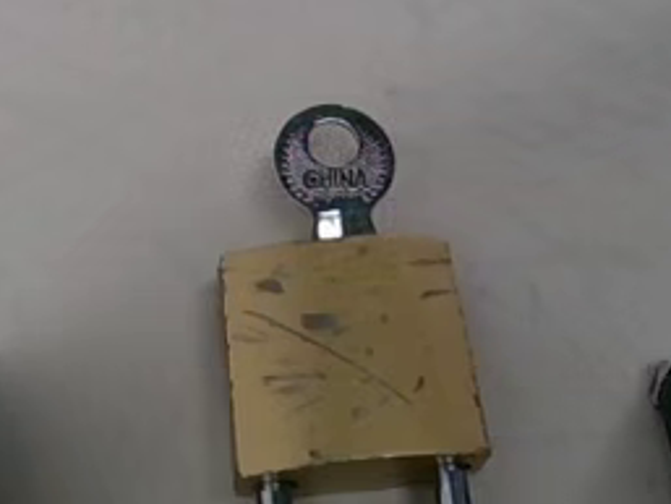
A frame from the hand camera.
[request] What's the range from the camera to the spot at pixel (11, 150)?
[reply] Along the camera's viewing axis, the spot at pixel (11, 150) is 113 mm out.
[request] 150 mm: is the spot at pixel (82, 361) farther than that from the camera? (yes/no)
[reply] No
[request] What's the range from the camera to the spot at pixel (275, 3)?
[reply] The depth of the spot at pixel (275, 3) is 125 mm.
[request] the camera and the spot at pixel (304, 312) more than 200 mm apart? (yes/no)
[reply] No
